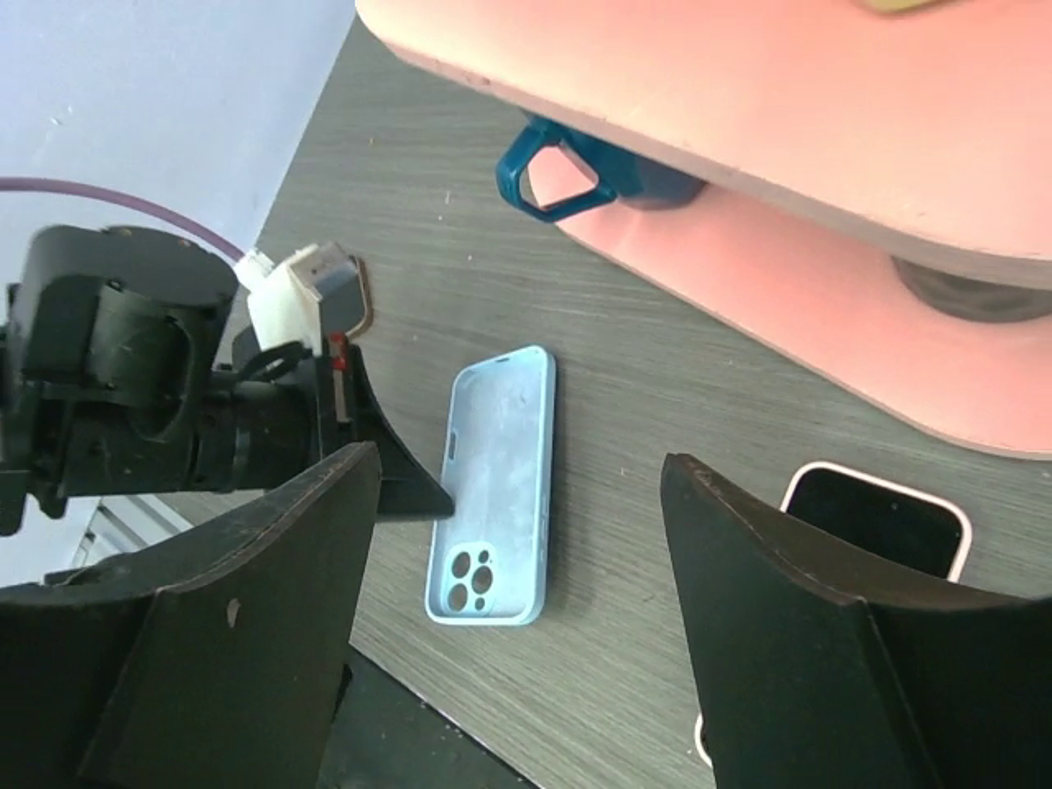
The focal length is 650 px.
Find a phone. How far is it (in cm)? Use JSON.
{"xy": [487, 566], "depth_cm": 38.8}
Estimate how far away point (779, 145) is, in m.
0.157
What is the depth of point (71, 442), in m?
0.256
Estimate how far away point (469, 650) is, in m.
0.386
